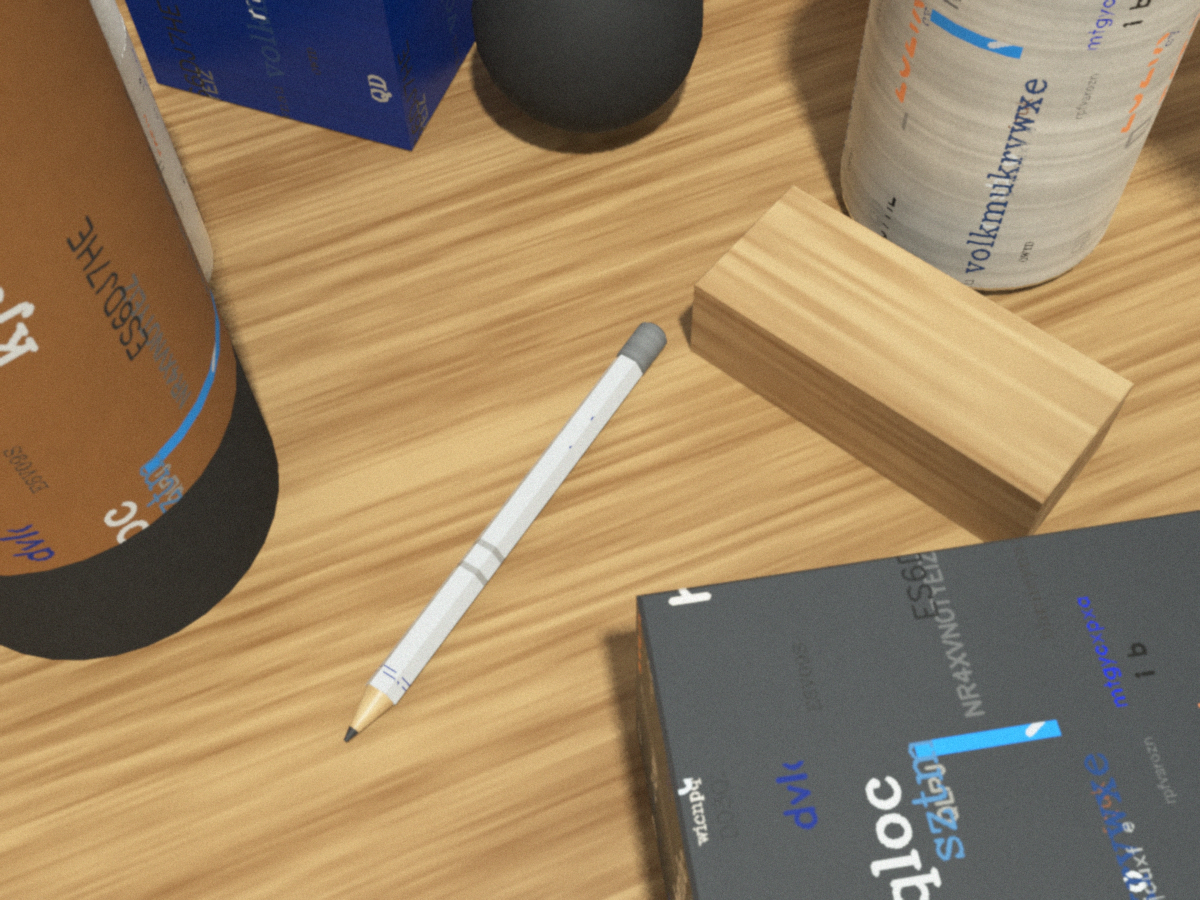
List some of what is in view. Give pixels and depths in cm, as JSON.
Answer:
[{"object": "pencil", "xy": [506, 528], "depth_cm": 29.9}]

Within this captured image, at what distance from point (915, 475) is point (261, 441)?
139mm

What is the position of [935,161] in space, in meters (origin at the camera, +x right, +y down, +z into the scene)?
(0.072, -0.062, 0.304)

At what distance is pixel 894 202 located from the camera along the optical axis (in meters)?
0.323

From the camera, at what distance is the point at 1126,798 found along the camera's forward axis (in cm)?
21.1

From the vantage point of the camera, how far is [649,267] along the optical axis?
343 millimetres

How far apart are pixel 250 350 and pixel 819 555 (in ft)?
0.459

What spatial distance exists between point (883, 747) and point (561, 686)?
88 millimetres

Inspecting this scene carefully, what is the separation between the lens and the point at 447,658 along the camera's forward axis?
292mm

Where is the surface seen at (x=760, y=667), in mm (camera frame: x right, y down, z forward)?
(25, 34, 223)

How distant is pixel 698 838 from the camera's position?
8.25 inches

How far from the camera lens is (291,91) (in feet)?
1.182

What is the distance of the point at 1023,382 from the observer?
11.55 inches

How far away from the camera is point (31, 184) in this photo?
196 mm

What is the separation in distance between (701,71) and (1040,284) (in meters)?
0.106

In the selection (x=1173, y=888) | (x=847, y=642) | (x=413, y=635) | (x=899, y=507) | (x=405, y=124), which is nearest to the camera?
(x=1173, y=888)

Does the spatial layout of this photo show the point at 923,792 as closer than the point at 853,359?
Yes

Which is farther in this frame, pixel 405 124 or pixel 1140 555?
pixel 405 124
